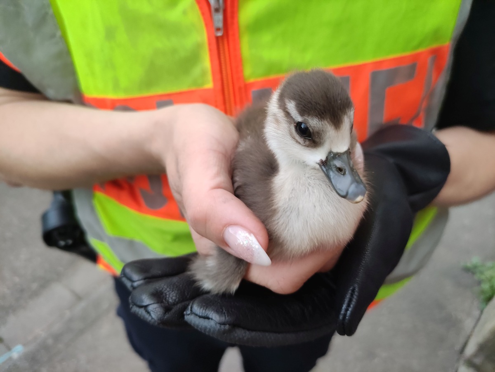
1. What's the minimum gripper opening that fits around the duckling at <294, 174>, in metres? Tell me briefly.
Something like 0.060 m.
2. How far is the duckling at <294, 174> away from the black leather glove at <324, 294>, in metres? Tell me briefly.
I get 0.061 m.
